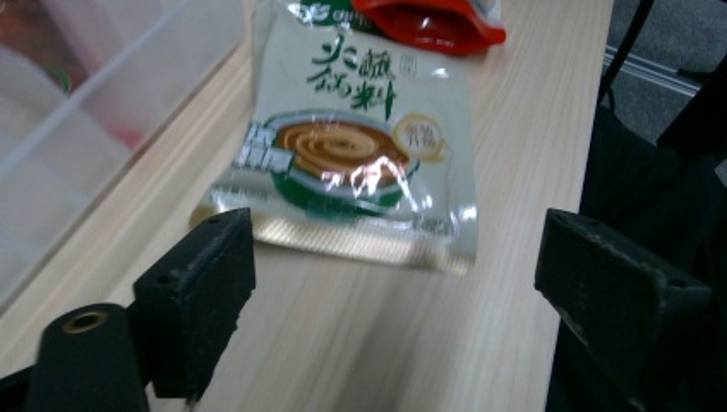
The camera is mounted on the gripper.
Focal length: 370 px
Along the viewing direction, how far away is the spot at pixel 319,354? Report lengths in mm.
around 143mm
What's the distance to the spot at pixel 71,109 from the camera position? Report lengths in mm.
around 126mm
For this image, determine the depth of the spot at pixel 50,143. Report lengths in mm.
around 124mm
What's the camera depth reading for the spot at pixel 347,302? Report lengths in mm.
around 152mm
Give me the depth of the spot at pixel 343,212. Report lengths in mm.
around 157mm
